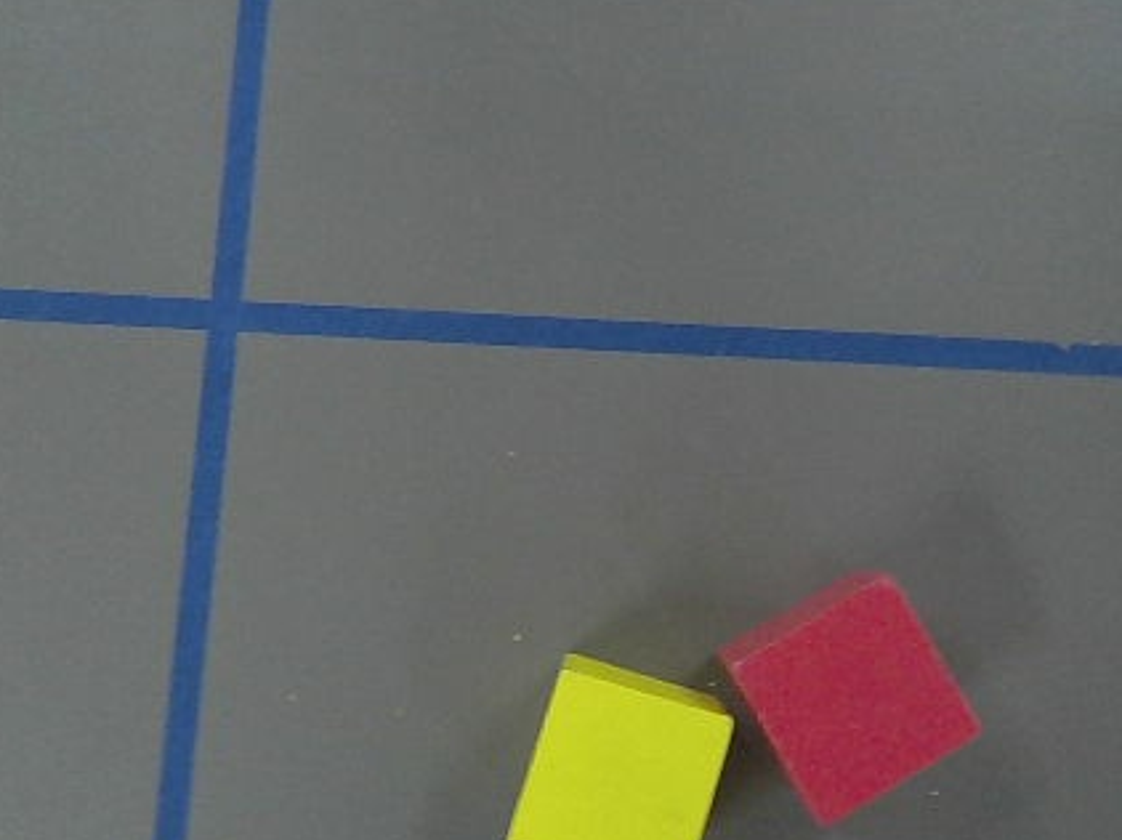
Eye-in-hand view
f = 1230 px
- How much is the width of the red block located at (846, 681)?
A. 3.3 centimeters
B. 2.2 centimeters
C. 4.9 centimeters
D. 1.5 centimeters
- C. 4.9 centimeters
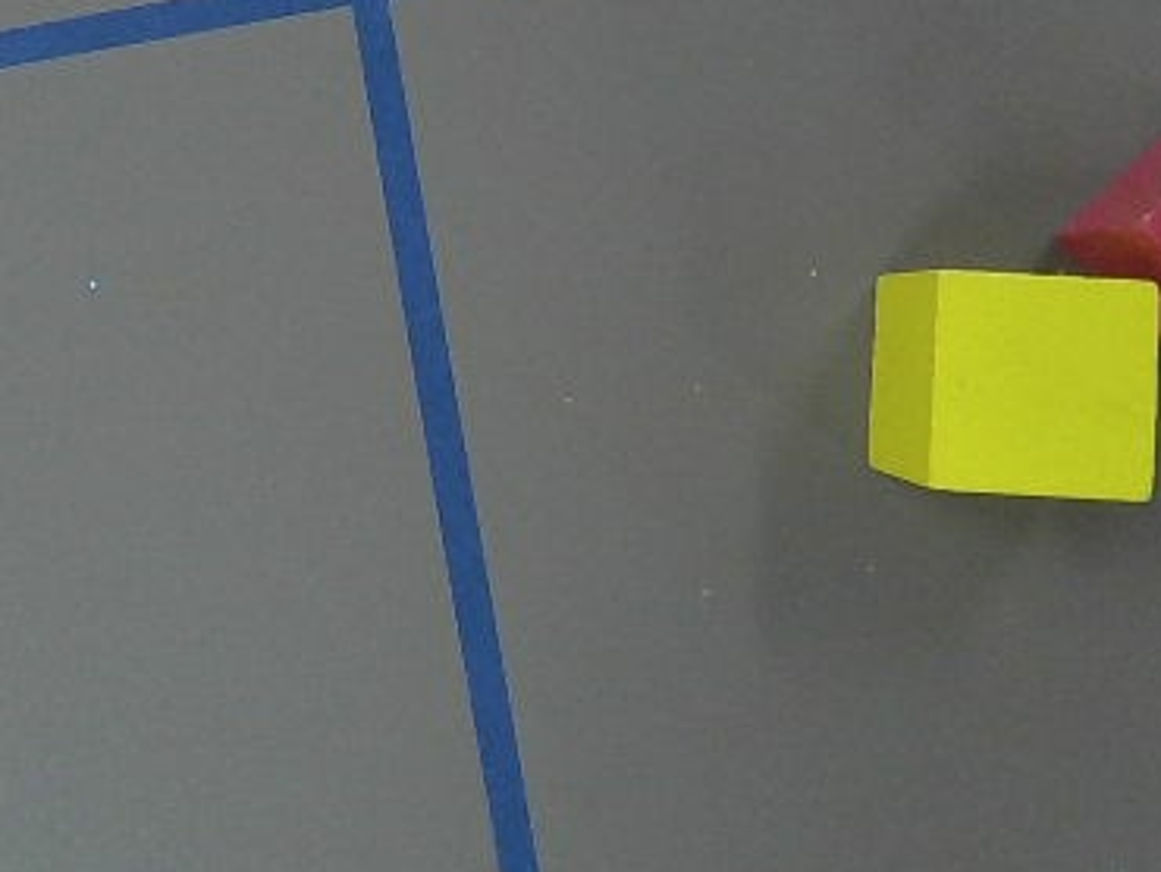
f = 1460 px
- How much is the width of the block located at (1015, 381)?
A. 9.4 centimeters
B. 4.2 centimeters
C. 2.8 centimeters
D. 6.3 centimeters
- D. 6.3 centimeters
